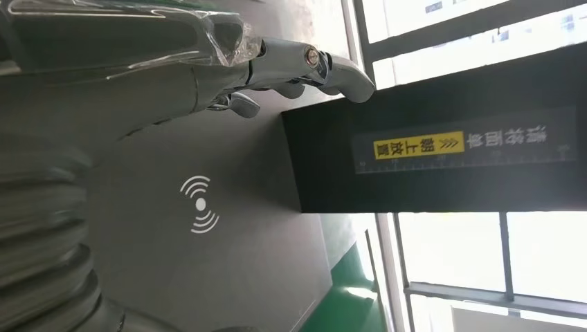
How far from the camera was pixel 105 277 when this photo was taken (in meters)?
0.190

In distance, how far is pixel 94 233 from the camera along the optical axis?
0.185 m

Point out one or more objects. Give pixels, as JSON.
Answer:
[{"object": "column", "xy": [429, 159]}, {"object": "plate", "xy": [228, 263]}]
